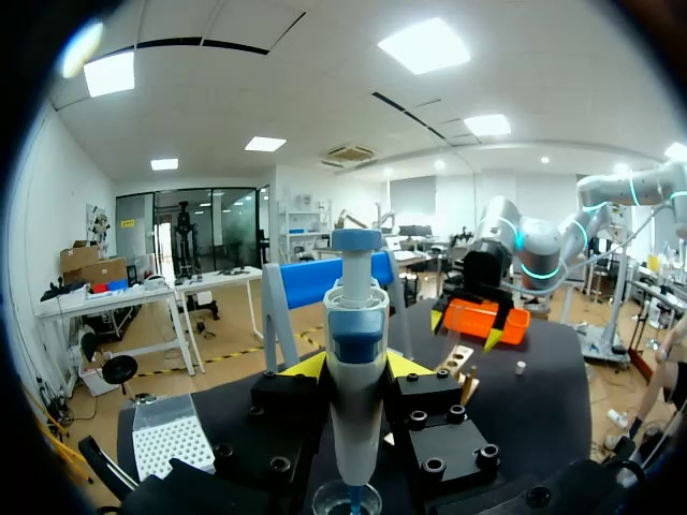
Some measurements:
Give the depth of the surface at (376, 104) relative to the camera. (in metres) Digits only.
2.23

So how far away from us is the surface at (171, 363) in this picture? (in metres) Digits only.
1.45

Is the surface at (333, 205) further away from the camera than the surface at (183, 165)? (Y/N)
Y.

